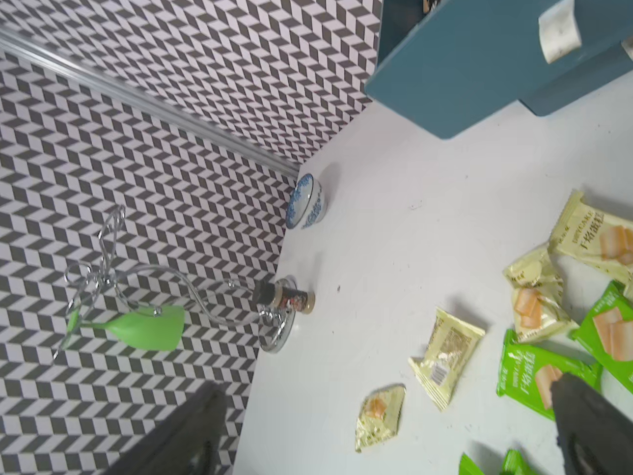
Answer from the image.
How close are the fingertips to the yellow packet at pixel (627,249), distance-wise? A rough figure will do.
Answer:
roughly 23 centimeters
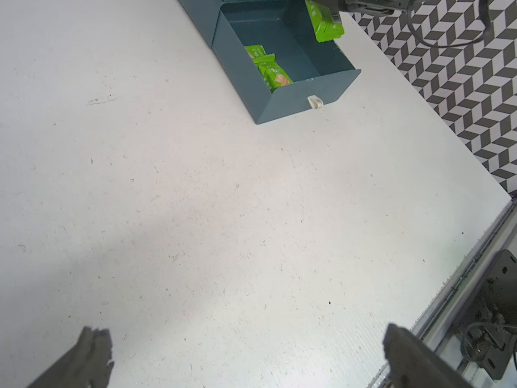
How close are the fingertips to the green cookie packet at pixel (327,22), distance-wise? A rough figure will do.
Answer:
roughly 36 centimeters
